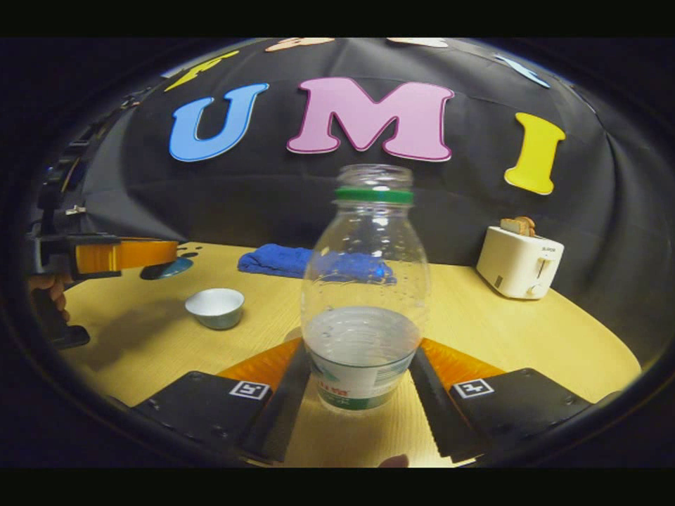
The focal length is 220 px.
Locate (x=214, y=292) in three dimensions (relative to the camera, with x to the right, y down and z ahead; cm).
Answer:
(-19.3, 6.4, 28.3)

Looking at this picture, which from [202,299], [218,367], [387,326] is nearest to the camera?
[387,326]

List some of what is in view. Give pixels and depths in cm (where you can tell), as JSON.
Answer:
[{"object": "clear water bottle", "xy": [363, 295]}, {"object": "small open teacup", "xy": [214, 308], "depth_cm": 27.2}]

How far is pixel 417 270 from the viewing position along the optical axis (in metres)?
0.094

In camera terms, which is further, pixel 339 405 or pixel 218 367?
pixel 218 367

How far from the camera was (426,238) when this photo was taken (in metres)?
0.557

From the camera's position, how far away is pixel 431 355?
0.338ft

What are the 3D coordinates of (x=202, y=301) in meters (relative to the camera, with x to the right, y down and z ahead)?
(-0.210, 0.076, 0.264)

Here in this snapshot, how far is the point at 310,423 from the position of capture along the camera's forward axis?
118 millimetres

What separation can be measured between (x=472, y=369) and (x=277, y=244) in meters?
0.622

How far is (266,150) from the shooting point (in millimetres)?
469

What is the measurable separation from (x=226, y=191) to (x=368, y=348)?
639 millimetres

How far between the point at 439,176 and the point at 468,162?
101 millimetres

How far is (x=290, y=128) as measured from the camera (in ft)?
1.397

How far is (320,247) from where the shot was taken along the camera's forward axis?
3.92 inches

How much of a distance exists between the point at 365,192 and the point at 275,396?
0.110m

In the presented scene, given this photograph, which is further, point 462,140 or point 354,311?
point 462,140

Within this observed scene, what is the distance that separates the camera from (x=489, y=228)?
48.8 cm
